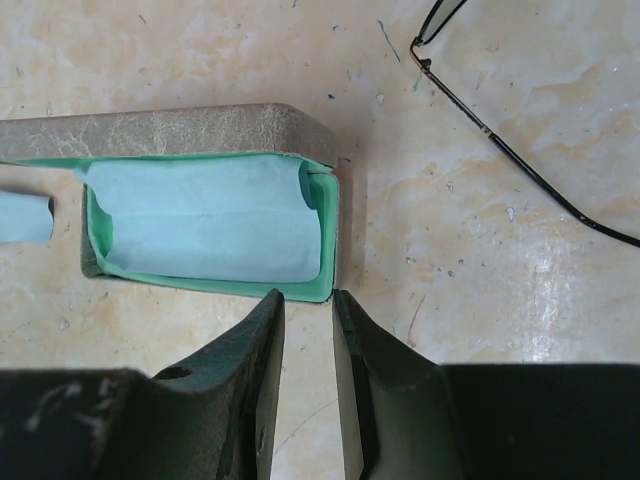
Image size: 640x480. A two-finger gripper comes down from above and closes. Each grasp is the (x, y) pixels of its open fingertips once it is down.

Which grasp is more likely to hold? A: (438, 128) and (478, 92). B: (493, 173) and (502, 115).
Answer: A

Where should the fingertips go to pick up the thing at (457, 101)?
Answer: [[447, 141], [490, 98]]

